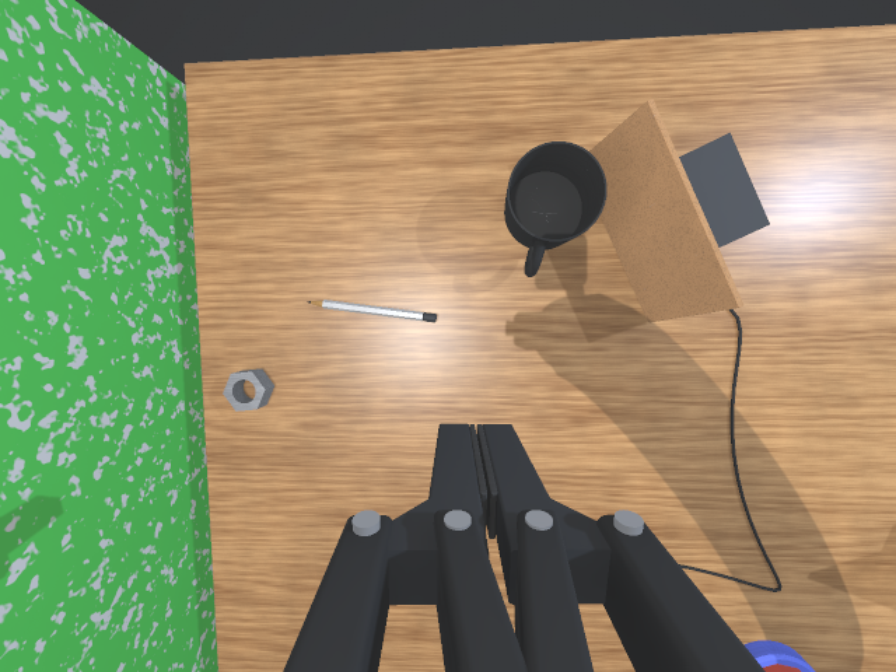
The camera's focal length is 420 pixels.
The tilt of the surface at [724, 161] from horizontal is 0°.
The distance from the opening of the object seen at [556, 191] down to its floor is 6 cm.
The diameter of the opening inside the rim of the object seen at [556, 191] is 8 cm.
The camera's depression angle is 85°.
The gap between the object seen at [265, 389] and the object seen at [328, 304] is 9 cm.
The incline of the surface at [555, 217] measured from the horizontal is 0°.
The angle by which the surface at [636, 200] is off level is 68°.
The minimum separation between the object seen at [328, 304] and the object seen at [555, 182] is 10 cm.
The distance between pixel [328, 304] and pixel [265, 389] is 11 cm.
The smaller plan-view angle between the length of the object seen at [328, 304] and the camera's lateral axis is 7°.
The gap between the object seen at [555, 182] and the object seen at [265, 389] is 28 cm.
